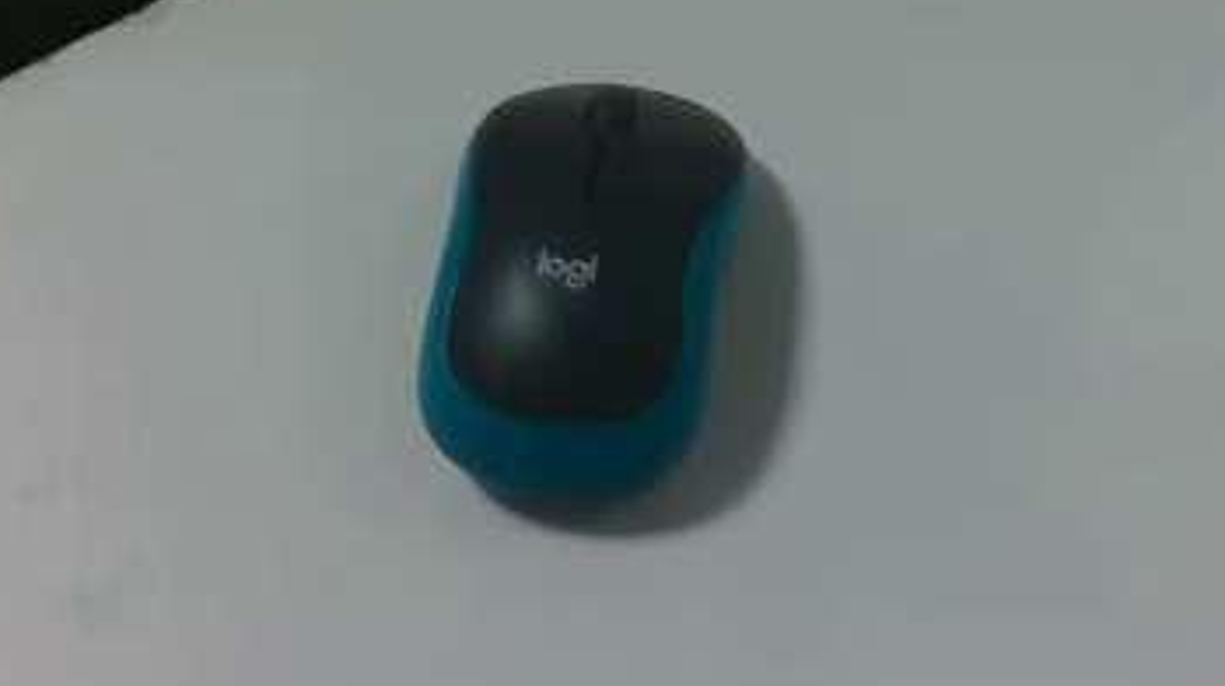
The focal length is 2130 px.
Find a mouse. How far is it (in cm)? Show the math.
Pixel: (600, 190)
Opposite edges: (442, 264), (713, 321)
Span in pixels = √((713 − 442)² + (321 − 264)²) = 277 px
Real span ≈ 5.1 cm
Depth = focal length × real span ÷ span in pixels = 2130 × 5.1 ÷ 277 = 39.2 cm
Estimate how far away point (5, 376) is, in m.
0.42
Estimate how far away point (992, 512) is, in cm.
40.3
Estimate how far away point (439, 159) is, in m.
0.46
